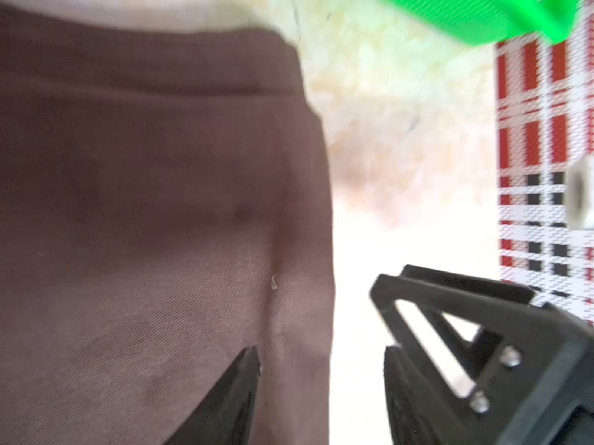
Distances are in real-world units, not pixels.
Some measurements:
dist the point at x=374, y=200 to the point at x=354, y=201: 3 cm
dist the point at x=457, y=43 to the point at x=511, y=138: 21 cm
dist the point at x=372, y=33 to the point at x=516, y=123: 35 cm
larger camera distance the point at x=354, y=201 or the point at x=516, y=123: the point at x=516, y=123
viewer distance to the point at x=511, y=138: 41 cm
range to the point at x=495, y=212: 39 cm
the point at x=372, y=33 camera distance: 25 cm
